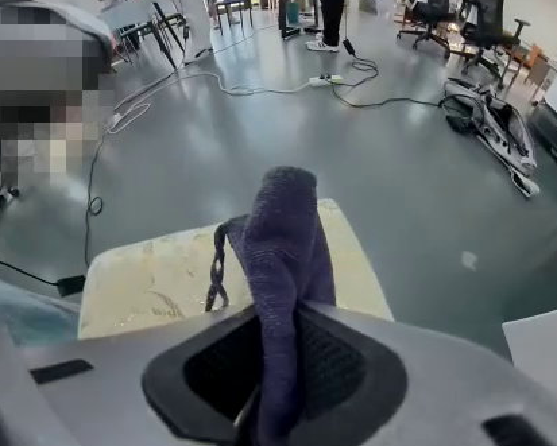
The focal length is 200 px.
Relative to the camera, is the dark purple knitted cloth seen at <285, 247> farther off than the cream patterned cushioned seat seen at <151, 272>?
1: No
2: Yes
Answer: 1
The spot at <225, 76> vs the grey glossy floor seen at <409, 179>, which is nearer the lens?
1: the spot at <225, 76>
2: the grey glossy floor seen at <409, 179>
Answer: 2
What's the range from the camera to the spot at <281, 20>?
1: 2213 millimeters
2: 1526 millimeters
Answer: 2
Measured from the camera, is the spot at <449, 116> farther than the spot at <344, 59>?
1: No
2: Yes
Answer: 1
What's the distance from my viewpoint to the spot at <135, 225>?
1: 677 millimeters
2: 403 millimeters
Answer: 1
